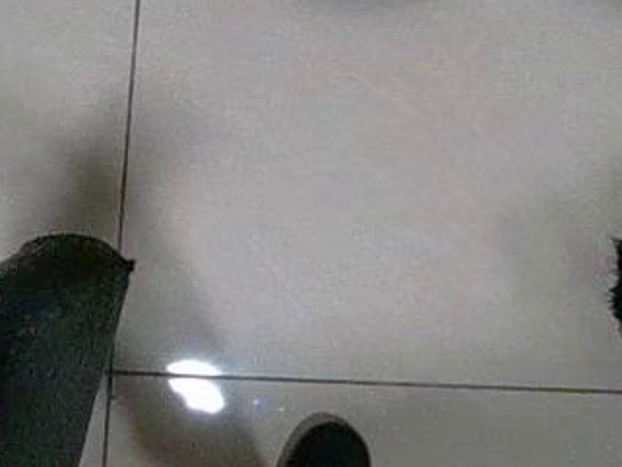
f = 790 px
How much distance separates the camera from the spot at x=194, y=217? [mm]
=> 655 mm
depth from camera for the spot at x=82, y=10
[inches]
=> 26.8 in
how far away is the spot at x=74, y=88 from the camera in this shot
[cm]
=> 67.4 cm
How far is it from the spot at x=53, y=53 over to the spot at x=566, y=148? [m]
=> 0.449 m
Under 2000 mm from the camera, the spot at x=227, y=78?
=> yes
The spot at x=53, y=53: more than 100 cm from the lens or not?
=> no
